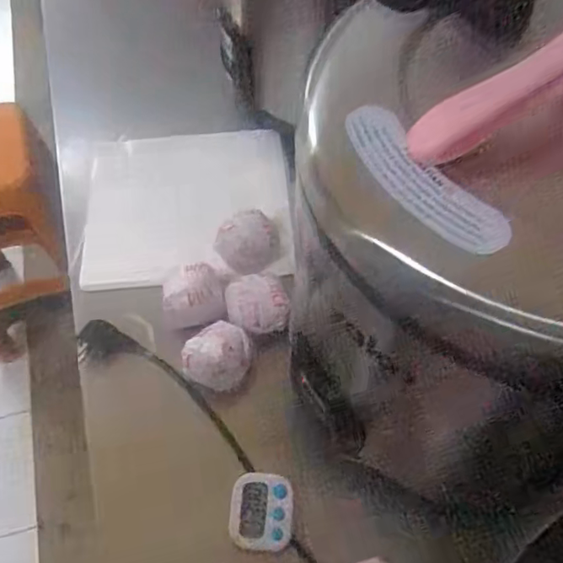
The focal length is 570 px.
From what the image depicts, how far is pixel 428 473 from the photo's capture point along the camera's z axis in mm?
545

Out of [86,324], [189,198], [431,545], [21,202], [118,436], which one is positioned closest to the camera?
[431,545]

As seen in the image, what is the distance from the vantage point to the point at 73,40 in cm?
117.7

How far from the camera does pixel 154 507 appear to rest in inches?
29.36

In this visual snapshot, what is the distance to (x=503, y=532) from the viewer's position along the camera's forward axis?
513mm

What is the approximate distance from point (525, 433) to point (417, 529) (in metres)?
0.135

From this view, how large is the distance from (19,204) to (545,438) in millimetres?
1123

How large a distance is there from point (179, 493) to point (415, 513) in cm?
33.7

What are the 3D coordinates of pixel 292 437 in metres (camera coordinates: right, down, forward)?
(0.012, 0.160, 0.582)

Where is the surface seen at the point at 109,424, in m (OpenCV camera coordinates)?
(-0.223, 0.185, 0.737)

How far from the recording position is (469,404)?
53.5 centimetres

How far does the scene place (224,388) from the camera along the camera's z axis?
24.08 inches

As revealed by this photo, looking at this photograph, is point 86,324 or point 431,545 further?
point 86,324

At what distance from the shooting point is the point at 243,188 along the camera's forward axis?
0.892m

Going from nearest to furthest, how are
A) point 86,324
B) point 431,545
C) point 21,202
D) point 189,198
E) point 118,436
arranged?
point 431,545 → point 86,324 → point 118,436 → point 189,198 → point 21,202

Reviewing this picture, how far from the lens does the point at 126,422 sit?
739mm

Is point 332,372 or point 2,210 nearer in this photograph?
point 332,372

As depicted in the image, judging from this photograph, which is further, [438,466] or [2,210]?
[2,210]

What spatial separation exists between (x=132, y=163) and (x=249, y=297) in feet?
1.130

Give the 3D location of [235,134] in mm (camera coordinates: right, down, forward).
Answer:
(-68, -216, 838)

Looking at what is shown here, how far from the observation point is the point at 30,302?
4.810 feet

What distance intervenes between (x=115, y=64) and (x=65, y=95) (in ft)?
0.457

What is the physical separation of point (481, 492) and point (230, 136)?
0.574 m
